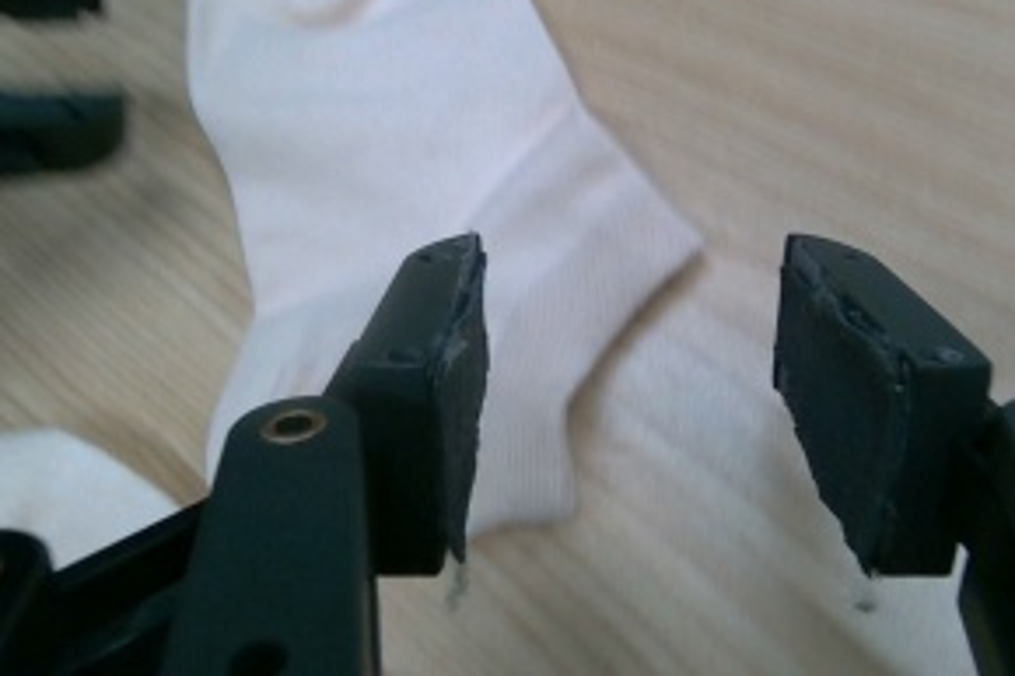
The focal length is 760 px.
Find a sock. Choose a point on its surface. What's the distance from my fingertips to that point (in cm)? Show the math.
Where the fingertips would meet: pixel (632, 299), depth ≈ 11.2 cm
Sock: pixel (407, 134), depth ≈ 17.7 cm
Ahead = object depth − fingertip depth = 17.7 − 11.2 = 6.5 cm
Right of the fingertips ≈ -4.7 cm
Down from the fingertips ≈ -3.4 cm
Straight-line distance = √(ahead² + right² + down²) = √(6.5² + (-4.7)² + (-3.4)²) = 8.7 cm
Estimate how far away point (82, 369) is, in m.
0.165
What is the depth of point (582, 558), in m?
0.126
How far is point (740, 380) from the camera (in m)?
0.135
